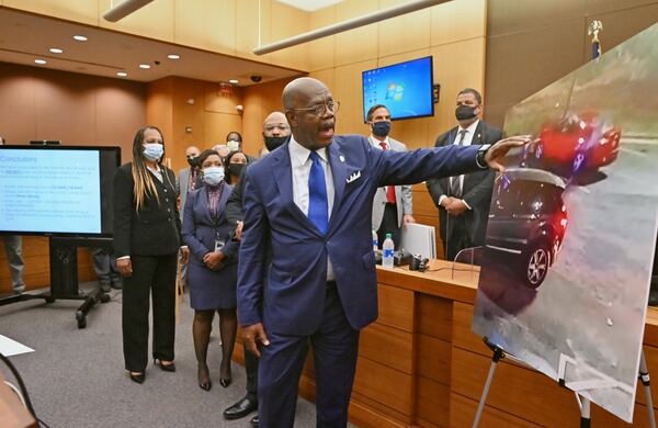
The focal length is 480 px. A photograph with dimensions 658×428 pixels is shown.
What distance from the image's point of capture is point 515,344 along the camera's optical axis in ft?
4.55

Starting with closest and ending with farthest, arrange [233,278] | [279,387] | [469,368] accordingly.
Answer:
[279,387], [469,368], [233,278]

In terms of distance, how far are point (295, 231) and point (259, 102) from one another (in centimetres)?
713

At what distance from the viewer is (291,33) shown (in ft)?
22.4

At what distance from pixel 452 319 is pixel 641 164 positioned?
1.28 metres

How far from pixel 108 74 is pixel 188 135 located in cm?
164

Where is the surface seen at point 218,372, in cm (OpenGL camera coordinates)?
(-73, -104, -317)

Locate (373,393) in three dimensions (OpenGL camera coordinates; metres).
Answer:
(0.22, -0.91, -2.44)

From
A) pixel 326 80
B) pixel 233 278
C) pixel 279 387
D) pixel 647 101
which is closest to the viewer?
pixel 647 101

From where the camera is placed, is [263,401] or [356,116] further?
[356,116]

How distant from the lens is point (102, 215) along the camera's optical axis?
168 inches

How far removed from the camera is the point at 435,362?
2.25m

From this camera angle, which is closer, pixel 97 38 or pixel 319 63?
pixel 97 38

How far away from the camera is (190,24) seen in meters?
5.86

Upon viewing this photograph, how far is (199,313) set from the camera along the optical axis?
2.92 metres

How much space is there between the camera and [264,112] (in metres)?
8.34

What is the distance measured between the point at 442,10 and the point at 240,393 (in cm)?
462

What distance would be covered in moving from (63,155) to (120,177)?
174 cm

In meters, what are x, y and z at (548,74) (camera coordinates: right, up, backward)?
(2.17, 1.38, -4.75)

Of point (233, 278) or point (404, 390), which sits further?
point (233, 278)

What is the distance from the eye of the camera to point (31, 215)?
4340 millimetres

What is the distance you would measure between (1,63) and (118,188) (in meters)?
6.18

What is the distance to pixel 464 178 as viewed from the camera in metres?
3.50
